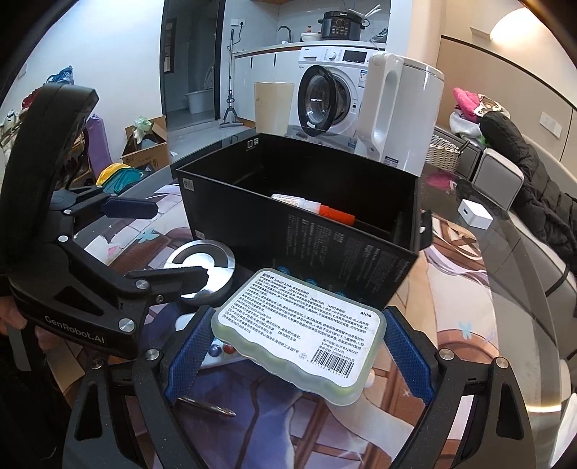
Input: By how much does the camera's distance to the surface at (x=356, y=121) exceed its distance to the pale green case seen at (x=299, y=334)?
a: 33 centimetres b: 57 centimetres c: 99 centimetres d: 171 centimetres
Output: c
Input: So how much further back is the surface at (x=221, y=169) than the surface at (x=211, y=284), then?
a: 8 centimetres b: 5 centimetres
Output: b
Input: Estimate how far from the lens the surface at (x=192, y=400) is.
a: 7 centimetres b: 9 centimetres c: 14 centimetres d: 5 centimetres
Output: b
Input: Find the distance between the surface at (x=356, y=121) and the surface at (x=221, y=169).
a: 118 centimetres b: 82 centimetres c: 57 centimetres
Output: a
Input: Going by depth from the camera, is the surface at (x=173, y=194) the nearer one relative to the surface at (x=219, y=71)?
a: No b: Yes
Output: b
